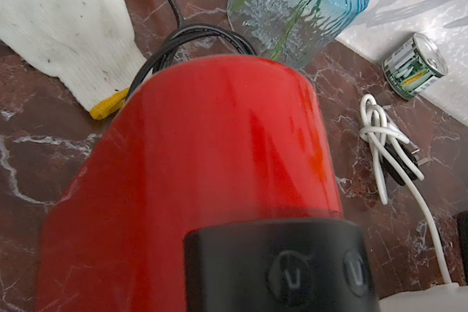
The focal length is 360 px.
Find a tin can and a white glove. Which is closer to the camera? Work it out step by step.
Tin can: pixel (414, 66), depth ≈ 53.7 cm
White glove: pixel (57, 15), depth ≈ 29.6 cm
Compare the depths: 29.6 < 53.7
Closer to the camera: white glove
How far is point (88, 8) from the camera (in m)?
0.313
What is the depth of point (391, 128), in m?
0.468
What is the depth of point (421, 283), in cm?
43.3
